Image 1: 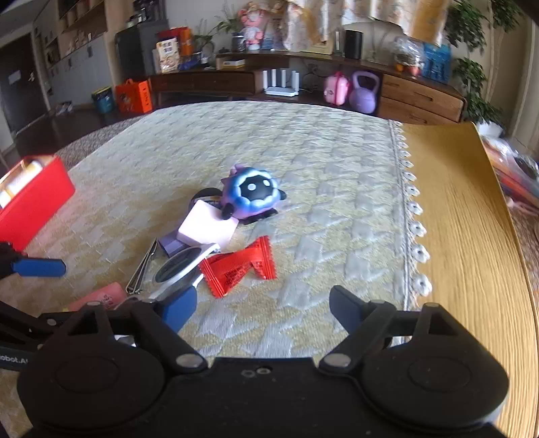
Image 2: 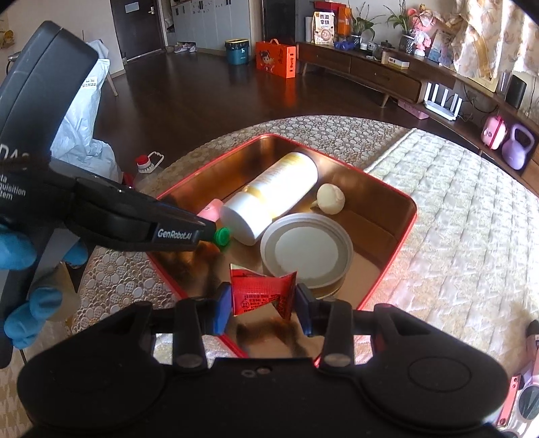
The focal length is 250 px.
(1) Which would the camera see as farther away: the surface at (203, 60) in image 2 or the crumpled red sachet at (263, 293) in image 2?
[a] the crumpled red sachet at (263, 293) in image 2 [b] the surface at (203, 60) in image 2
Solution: b
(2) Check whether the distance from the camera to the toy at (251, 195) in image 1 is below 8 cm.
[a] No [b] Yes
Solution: a
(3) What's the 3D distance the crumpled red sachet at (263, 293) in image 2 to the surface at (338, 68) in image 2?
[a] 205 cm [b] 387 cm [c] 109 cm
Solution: a
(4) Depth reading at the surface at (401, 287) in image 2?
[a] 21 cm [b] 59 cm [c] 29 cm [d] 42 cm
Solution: a
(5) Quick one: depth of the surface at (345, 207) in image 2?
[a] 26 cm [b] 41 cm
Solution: a
